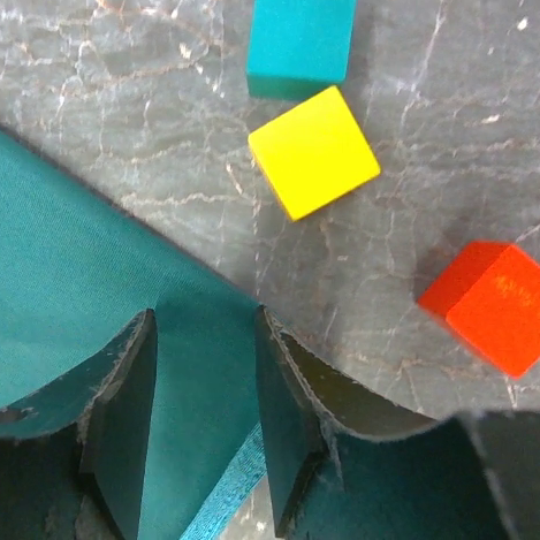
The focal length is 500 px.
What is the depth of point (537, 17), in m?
0.140
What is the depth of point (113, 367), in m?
0.098
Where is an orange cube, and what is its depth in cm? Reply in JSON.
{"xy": [495, 298], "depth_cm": 12.3}
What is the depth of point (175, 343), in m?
0.157
